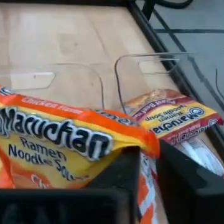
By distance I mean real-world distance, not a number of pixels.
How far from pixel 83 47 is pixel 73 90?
11.7 centimetres

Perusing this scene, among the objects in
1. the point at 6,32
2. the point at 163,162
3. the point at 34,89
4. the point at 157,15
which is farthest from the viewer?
the point at 157,15

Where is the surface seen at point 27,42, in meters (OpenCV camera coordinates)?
(-0.159, -0.132, 0.393)

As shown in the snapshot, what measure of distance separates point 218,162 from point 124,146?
0.24 meters

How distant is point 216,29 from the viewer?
2365 millimetres

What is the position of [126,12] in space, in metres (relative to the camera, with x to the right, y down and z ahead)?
(0.039, -0.263, 0.531)

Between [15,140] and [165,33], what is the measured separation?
7.236 feet

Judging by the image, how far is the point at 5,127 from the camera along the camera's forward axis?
0.392 feet

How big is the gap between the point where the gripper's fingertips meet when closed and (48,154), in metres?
0.05

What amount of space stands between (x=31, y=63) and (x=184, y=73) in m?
0.29

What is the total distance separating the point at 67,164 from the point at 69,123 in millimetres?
22

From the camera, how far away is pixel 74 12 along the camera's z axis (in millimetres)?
480

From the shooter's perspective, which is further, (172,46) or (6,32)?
(172,46)

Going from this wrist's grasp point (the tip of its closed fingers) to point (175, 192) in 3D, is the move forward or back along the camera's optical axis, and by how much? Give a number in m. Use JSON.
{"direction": "back", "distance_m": 0.037}

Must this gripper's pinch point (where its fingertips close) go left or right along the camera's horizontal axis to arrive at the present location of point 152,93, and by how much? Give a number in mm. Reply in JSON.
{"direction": "right", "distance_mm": 48}

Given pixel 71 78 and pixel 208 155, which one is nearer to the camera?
pixel 208 155

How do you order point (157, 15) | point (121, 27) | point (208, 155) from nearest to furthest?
1. point (208, 155)
2. point (121, 27)
3. point (157, 15)

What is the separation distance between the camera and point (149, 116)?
0.28 metres

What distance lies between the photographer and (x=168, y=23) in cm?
219.3

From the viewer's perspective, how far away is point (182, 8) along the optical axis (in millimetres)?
2472

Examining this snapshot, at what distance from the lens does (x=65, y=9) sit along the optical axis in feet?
1.58

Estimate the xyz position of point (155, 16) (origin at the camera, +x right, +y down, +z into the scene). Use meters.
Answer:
(0.487, -1.069, 2.222)

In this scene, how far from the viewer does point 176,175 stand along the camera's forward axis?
7.0 centimetres

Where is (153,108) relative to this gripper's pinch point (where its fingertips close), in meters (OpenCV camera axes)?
(0.042, -0.024, 0.182)

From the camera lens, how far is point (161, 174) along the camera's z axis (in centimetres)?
8.9

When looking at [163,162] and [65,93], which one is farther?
[65,93]

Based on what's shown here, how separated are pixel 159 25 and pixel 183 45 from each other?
362 mm
